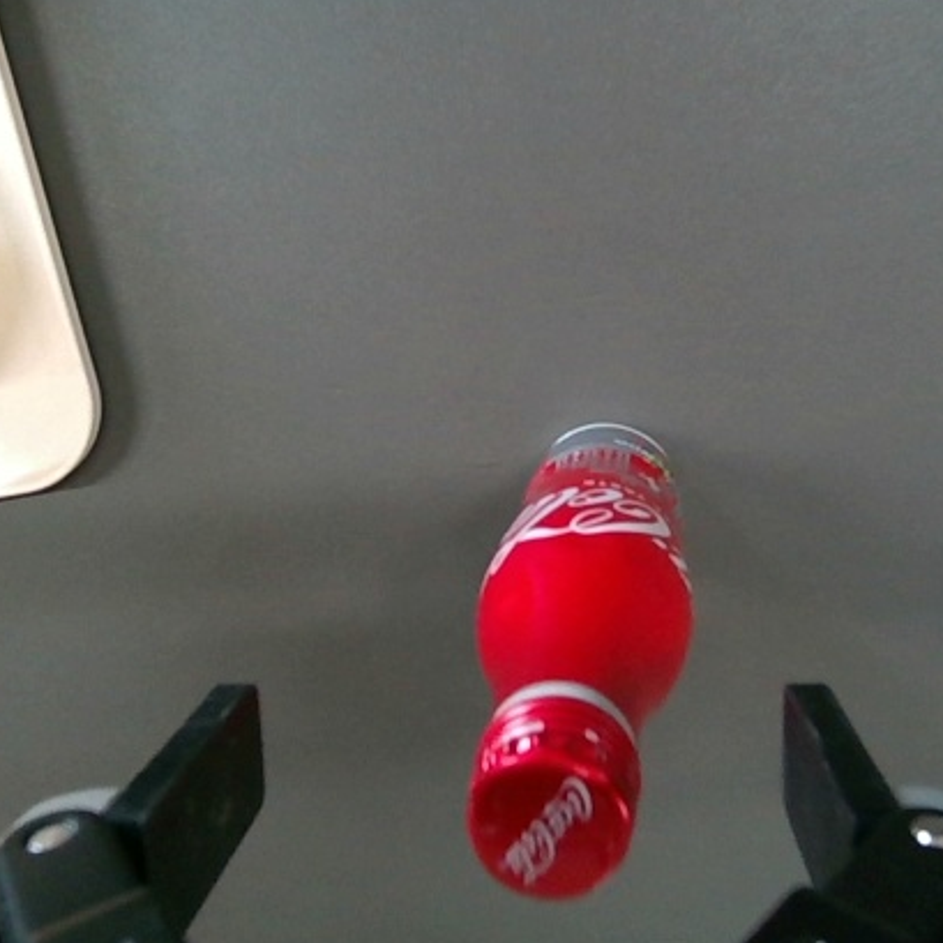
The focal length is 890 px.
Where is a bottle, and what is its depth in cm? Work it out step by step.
Position in the image: (586, 591)
Endpoints: (480, 657), (680, 666)
Apparent span = sqrt((680 - 480)^2 + (666 - 657)^2) = 200 px
Actual span ≈ 4.1 cm
Depth = focal length * actual span / apparent span = 890 * 4.1 / 200 = 18.2 cm
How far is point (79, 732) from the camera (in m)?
0.347
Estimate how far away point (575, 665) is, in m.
0.159
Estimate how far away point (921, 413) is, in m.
0.306
